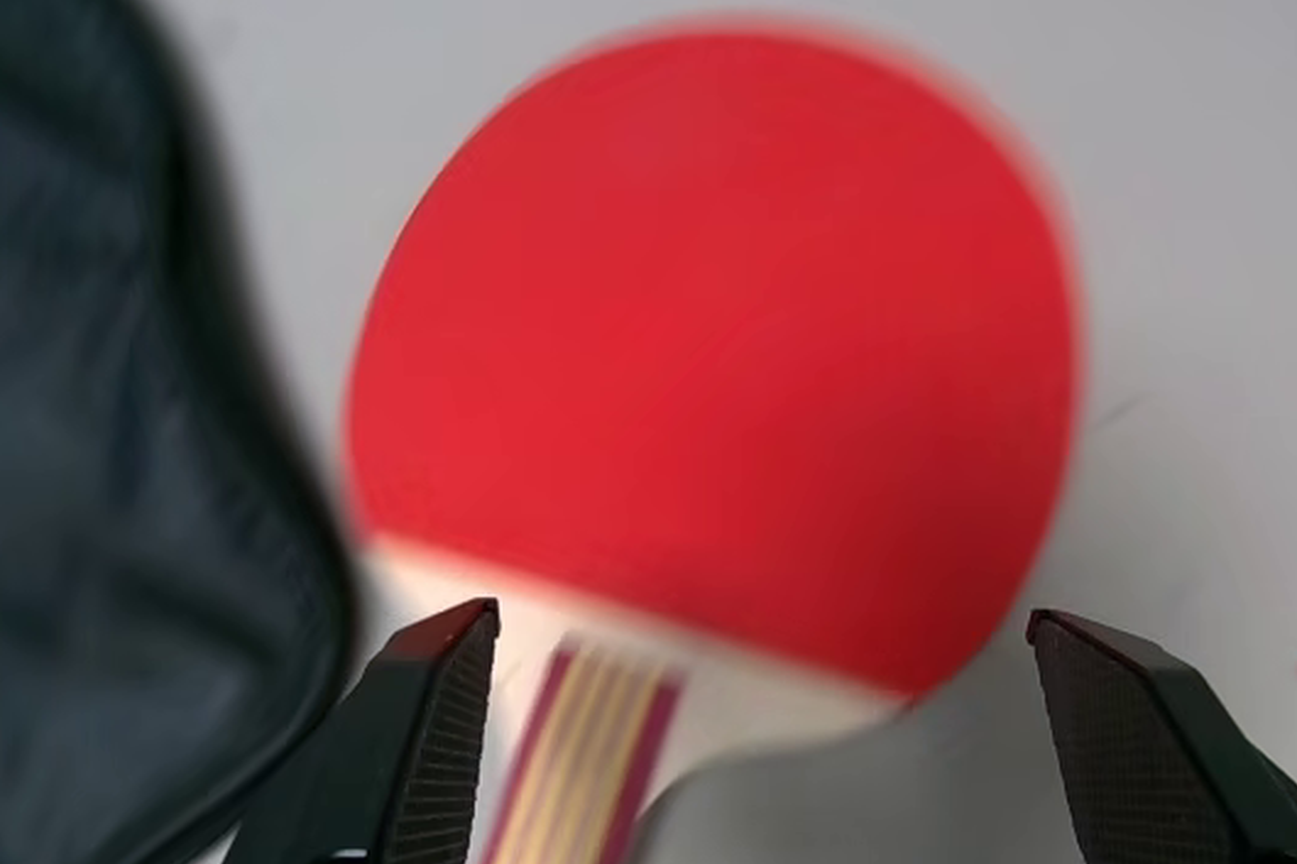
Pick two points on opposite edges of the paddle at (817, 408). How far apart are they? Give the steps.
Physical size: about 16.8 cm
Edges: (360, 332), (1068, 450)
Size in the image = sqrt((1068 - 360)^2 + (450 - 332)^2) = 718 px
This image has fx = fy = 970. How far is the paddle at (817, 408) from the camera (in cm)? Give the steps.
Distance from the camera = focal length * physical size / size in the image = 970 * 16.8 / 718 = 22.7 cm
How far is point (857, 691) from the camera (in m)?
0.210
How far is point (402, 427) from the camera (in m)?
0.226
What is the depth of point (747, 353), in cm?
22.4
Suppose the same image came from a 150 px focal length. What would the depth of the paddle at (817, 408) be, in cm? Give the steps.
Distance from the camera = focal length * physical size / size in the image = 150 * 16.8 / 718 = 3.5 cm
